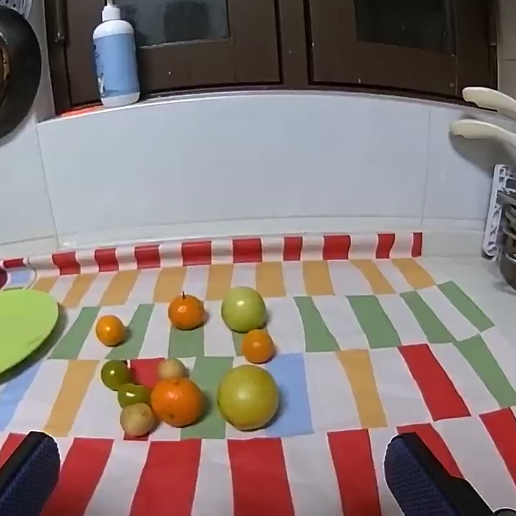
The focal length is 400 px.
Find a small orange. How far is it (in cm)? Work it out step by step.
Pixel: (178, 403)
Endpoints: (150, 402), (204, 402)
Apparent span = 204 - 150 = 54 px
Actual span ≈ 4.3 cm
Depth = focal length * actual span / apparent span = 400 * 4.3 / 54 = 31.9 cm
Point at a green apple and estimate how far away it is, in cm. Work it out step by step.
Pixel: (243, 310)
Endpoints: (221, 309), (265, 309)
Apparent span = 265 - 221 = 44 px
Actual span ≈ 4.7 cm
Depth = focal length * actual span / apparent span = 400 * 4.7 / 44 = 42.7 cm
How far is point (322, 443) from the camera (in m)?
0.292
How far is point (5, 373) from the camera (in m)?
0.389
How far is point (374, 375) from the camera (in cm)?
35.3
